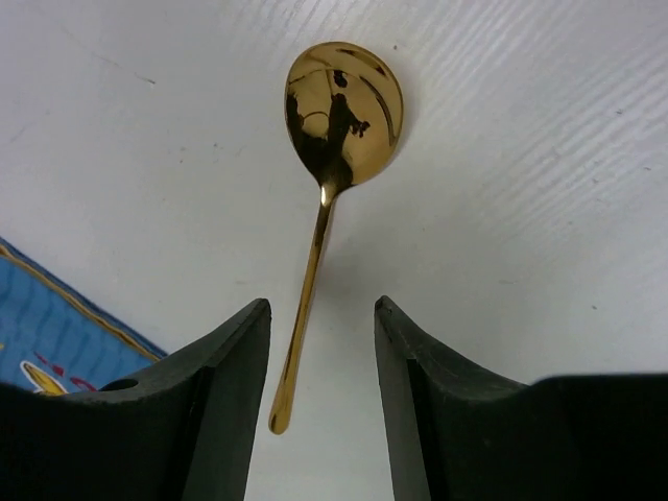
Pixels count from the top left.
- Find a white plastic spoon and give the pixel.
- white plastic spoon not found
- how far is the hand from the gold spoon at (336,110) at the finger tips
A rough figure will do. Say it as you would aloud.
- sixty-eight millimetres
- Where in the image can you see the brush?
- can't see any brush
